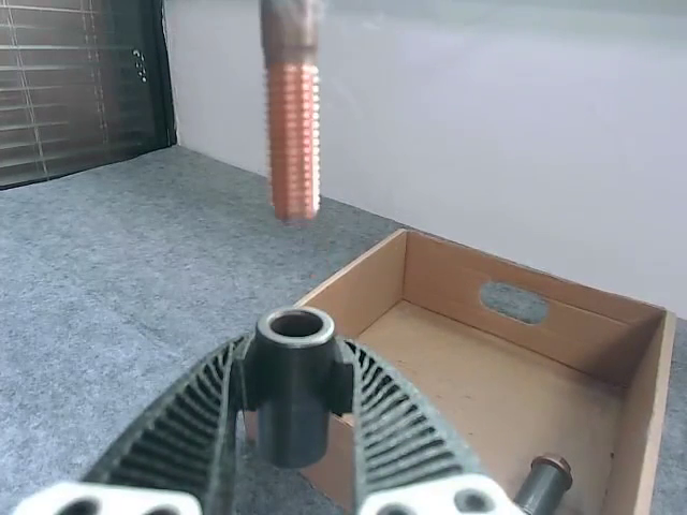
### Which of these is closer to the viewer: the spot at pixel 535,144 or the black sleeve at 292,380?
I'd say the black sleeve at 292,380.

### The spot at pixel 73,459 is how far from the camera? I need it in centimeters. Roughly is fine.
28 cm from the camera.

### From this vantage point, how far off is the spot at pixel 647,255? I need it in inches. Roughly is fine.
Approximately 16 in.

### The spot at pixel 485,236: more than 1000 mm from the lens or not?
No

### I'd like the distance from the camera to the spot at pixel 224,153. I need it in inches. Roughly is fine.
Roughly 29 in from the viewpoint.

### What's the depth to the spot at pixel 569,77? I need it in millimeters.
I'd estimate 398 mm.

